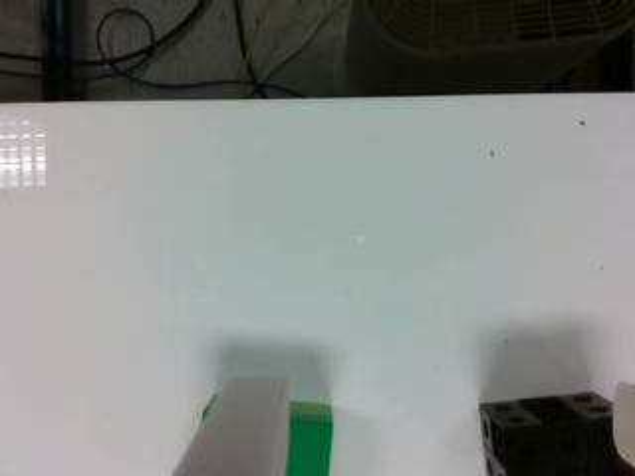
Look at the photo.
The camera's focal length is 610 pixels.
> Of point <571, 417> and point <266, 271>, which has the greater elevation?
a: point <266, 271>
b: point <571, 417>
b
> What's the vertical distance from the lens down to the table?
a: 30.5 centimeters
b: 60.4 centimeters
a
